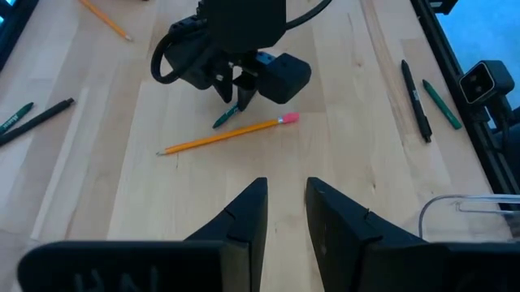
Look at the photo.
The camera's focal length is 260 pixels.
Determine the left-right offset of the black pen located at column 425, row 129 from the fingertips. Round it.
Answer: 8 inches to the right to line up with the black pen located at column 425, row 129.
Is the gripper going to be short of the green pen located at column 428, row 88 even after moving 5 inches in the direction it points? Reply YES or NO.
Answer: YES.
For alignment with the green pen located at column 428, row 88, what lateral step should the arm take? Round it.
Answer: Looks like 9 inches to the right.
Estimate how far the orange pencil located at column 291, row 117 sits to the left or right of the gripper tips. Round it.
Answer: Close to 1 inch to the right.
if the hand moves 20 inches straight ahead, does it still fall short of the black pen located at column 425, row 129
Reply YES or NO.
Answer: NO.
how far do the fingers have to go forward to get to the orange pencil located at column 291, row 117
Round it.
Answer: Estimated 11 inches.
